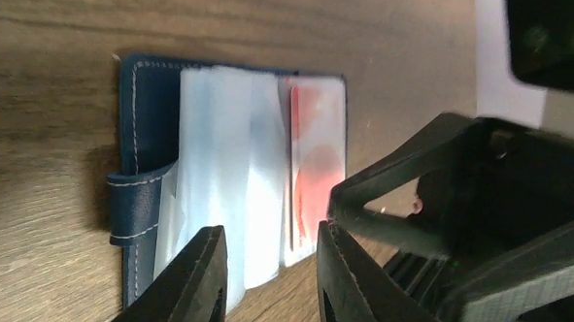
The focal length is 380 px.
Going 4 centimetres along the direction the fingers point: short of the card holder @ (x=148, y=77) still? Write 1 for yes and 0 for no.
1
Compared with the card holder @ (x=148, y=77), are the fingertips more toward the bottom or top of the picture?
bottom
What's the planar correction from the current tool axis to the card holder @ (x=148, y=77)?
left 4.4 centimetres and up 2.5 centimetres
